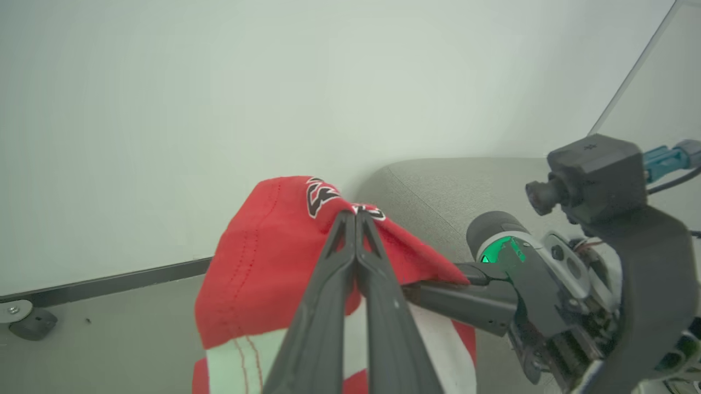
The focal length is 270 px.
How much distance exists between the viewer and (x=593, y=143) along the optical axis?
13.7 centimetres

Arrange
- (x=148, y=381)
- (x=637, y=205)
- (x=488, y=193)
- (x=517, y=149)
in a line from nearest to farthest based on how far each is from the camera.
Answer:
(x=637, y=205) < (x=148, y=381) < (x=488, y=193) < (x=517, y=149)

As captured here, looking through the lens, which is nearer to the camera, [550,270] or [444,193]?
[550,270]

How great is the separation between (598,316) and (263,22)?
52.0 cm

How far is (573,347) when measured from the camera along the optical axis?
132 millimetres

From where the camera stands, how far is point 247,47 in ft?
1.374

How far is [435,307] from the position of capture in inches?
6.06

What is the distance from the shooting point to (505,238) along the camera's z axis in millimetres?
181

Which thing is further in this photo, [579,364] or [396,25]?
[396,25]

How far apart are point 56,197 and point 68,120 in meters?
0.137

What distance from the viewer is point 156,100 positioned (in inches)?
15.72

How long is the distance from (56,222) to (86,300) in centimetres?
20.1

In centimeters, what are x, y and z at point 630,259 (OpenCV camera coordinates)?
(12.7, 2.3, 11.6)

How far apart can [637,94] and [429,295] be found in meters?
1.602

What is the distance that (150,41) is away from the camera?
0.355 m

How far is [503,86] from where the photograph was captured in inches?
30.94

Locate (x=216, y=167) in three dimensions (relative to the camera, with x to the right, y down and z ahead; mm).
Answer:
(-262, -84, 512)

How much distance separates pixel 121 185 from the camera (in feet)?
1.457

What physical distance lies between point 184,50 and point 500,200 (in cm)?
64.9

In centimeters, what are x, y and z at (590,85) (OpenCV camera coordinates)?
(100.3, -52.9, 107.1)

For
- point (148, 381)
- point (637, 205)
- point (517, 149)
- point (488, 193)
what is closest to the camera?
point (637, 205)

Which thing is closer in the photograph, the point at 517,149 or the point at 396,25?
the point at 396,25

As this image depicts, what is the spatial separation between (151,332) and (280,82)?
0.547m
